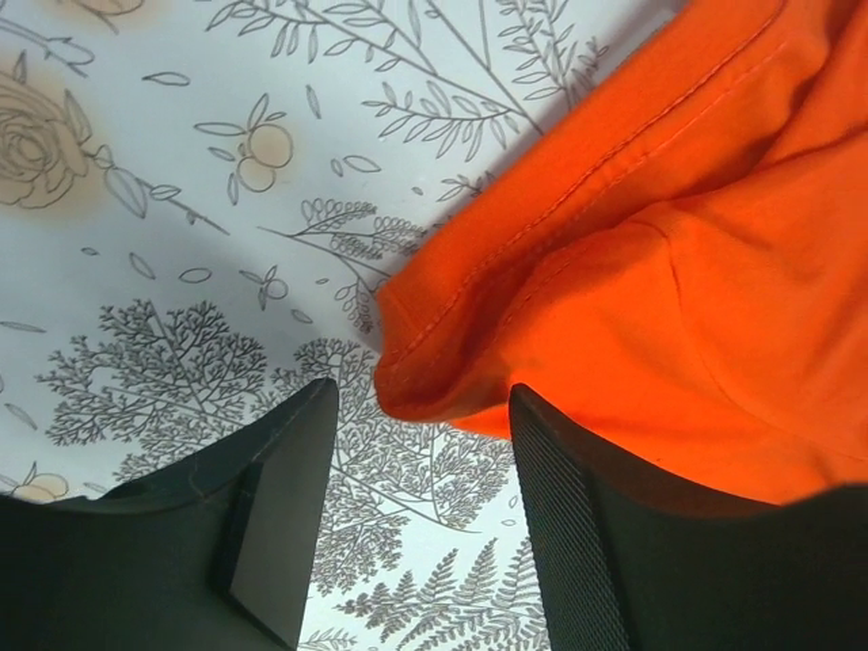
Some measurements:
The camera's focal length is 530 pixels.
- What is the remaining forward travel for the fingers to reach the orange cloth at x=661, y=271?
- around 2 centimetres
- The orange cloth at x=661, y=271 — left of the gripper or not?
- no
